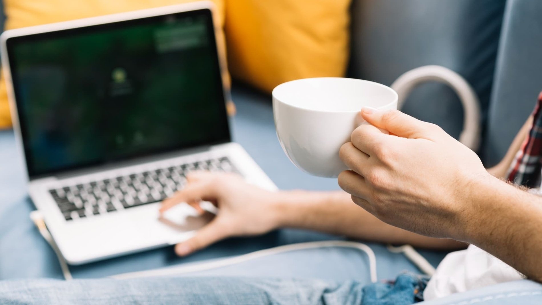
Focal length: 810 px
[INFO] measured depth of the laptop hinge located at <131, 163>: 115.2 cm
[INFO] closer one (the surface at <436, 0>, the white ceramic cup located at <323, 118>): The white ceramic cup located at <323, 118>
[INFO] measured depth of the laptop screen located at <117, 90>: 114.1 cm
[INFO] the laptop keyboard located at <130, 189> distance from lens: 108.4 cm
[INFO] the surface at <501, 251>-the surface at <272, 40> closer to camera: The surface at <501, 251>
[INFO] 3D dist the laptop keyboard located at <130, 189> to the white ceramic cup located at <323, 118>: 45.9 cm
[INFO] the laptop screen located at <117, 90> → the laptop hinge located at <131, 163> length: 10.4 cm
